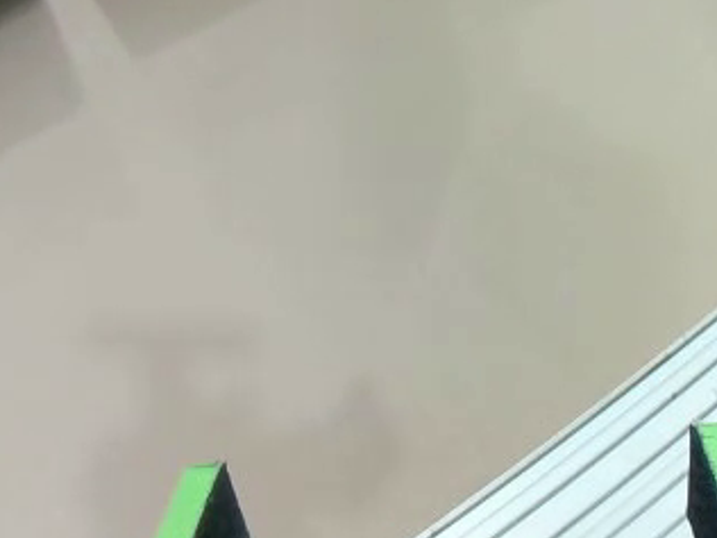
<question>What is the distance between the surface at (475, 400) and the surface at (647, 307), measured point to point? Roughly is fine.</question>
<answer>It's about 126 millimeters.</answer>
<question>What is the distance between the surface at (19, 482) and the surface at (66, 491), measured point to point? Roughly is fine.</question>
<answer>It's about 28 millimeters.</answer>
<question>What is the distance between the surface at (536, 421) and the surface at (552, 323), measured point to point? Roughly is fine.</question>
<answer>It's about 59 millimeters.</answer>
